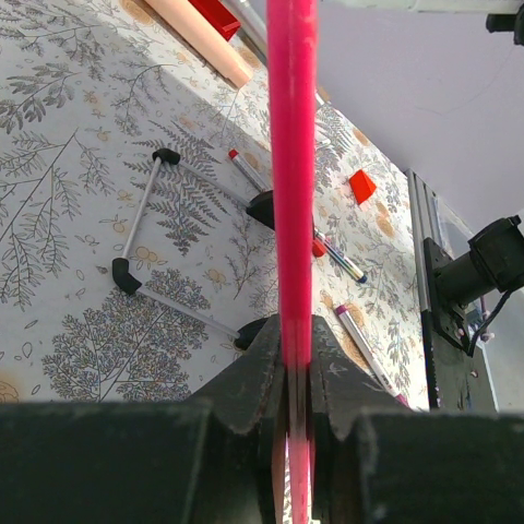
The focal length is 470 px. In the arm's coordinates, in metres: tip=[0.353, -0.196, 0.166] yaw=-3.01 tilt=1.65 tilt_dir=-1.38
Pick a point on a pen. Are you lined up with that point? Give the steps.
Pen: pixel (341, 310)
Spot straight below the gripper: (97, 476)
Offset right in the image ≈ 0.182 m
Offset up in the image ≈ 0.207 m
Image right, in the arm's axes = (cos(yaw), sin(yaw)) = (cos(-3.01), sin(-3.01)) = (-0.991, -0.131)
Image up, in the arm's axes = (-sin(yaw), cos(yaw)) = (0.131, -0.991)
Move = offset right × image right + offset up × image up = 0.182 × (-0.991, -0.131) + 0.207 × (0.131, -0.991) = (-0.153, -0.229) m
Target = tip + move = (0.353, -0.196) + (-0.153, -0.229) = (0.200, -0.425) m
Distance to move = √((-0.153)² + (-0.229)²) = 0.275 m
Lined up (within 0.02 m)? 0.275 ≥ 0.02, so no
